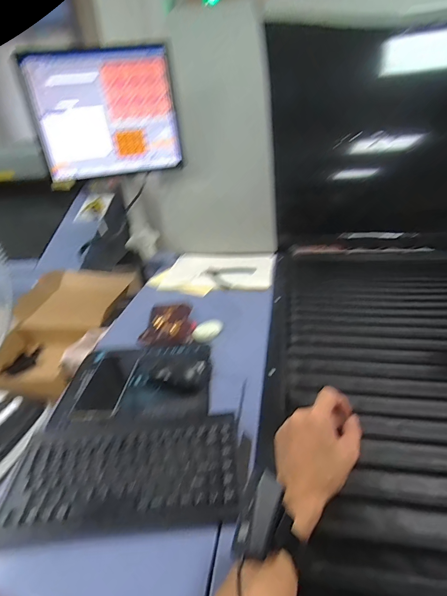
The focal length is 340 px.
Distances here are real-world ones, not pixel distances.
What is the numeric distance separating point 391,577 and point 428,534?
6.8cm

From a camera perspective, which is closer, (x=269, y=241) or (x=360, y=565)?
(x=360, y=565)

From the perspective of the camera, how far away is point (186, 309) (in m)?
0.844

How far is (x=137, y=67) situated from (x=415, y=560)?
1058 millimetres

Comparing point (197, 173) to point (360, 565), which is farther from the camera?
point (197, 173)

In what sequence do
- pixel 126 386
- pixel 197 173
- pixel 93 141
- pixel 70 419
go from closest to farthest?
pixel 70 419, pixel 126 386, pixel 93 141, pixel 197 173

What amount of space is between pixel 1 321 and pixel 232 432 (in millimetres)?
762

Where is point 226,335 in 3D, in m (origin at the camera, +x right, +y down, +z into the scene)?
(0.006, 0.081, 0.742)

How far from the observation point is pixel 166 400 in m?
0.568

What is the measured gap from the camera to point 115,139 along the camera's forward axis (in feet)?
2.974

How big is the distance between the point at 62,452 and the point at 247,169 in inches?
34.22

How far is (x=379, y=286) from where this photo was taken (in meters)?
0.874

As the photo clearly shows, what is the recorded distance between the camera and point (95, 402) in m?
0.572

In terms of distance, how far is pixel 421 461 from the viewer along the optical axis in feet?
1.455

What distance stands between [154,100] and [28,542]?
0.932m

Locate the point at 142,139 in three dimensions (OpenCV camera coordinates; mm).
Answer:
(-219, -429, 921)

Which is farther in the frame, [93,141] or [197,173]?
[197,173]

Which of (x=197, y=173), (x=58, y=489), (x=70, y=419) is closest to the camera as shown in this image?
(x=58, y=489)

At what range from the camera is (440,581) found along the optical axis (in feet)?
1.125

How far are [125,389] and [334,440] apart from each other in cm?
36.9

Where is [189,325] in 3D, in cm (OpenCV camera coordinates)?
(-8.0, 6.5, 79.1)

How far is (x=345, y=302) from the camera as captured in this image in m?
0.812

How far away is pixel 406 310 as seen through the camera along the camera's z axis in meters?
0.771
